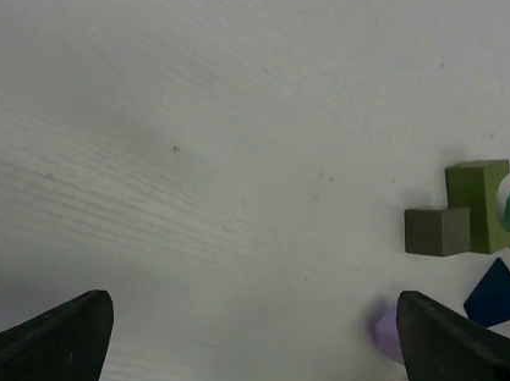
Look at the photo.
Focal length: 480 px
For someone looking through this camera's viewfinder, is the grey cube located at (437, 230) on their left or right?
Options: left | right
right
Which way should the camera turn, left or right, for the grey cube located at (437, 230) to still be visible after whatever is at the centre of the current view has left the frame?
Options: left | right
right
